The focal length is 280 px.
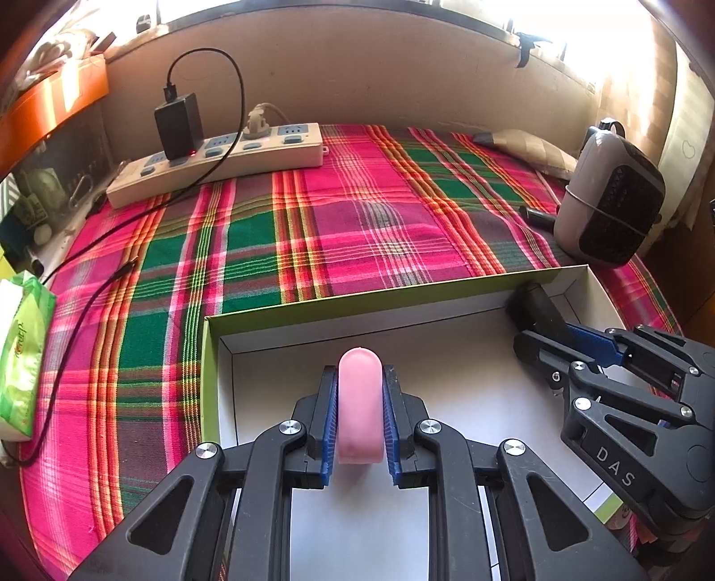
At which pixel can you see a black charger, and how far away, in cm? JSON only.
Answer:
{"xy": [176, 125], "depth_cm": 18.7}

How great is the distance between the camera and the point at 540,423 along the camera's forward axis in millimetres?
120

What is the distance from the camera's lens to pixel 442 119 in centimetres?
36.7

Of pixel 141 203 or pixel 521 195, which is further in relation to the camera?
pixel 521 195

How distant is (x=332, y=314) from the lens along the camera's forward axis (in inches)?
4.83

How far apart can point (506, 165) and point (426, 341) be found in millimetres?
330

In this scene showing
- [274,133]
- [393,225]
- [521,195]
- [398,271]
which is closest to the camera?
[398,271]

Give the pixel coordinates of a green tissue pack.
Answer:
[19, 352]

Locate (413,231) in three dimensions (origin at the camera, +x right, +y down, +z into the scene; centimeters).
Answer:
(4.2, -5.5, 19.9)

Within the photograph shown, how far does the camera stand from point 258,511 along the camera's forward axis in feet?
0.144

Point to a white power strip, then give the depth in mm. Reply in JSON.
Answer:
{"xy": [262, 158], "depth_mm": 229}

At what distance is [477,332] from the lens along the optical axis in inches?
5.89

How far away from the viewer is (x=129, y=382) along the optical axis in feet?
0.377

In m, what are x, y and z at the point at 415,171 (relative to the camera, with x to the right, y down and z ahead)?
(0.062, -0.140, 0.263)

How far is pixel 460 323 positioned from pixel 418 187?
15.1 centimetres

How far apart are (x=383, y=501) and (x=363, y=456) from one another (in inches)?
1.19

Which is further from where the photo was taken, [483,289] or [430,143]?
[430,143]

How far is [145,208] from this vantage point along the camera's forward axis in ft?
0.686

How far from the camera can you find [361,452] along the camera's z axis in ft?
0.306

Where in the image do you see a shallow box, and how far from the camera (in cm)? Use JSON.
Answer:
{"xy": [357, 299], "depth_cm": 11.9}

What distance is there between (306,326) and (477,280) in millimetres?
87
